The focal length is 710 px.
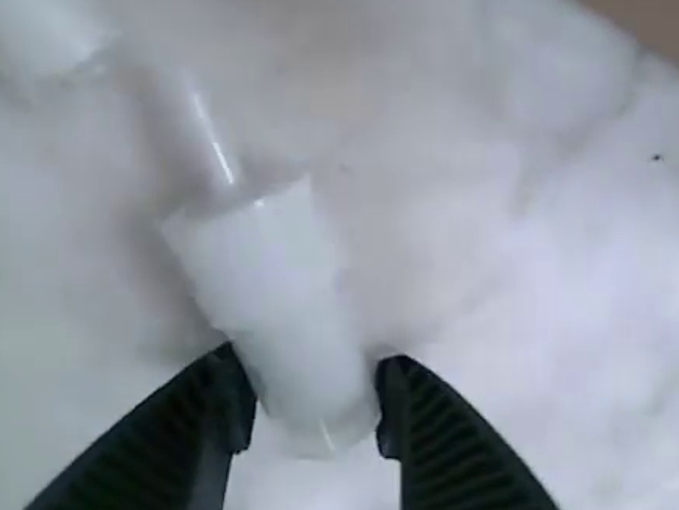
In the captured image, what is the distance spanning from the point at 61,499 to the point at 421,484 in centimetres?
4.8

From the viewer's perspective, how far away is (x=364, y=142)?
134mm

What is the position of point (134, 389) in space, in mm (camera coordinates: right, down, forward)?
(-42, 28, 144)

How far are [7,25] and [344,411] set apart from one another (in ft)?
0.288

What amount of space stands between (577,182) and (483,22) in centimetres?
3.5

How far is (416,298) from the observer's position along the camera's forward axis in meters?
0.142

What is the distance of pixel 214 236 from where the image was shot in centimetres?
11.6

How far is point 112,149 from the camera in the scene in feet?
0.431

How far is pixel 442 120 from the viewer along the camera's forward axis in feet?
0.437

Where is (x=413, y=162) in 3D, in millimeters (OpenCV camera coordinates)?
(14, -17, 135)

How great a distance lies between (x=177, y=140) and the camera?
0.131 meters

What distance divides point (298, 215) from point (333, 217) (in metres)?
0.019

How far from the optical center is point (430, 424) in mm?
112

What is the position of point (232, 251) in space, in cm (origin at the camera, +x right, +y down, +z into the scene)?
(-1.8, -0.1, 11.7)

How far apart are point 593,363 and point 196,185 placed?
88 millimetres

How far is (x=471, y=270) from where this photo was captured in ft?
0.463

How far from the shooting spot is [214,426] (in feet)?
0.376

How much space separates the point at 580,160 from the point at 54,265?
0.337 feet
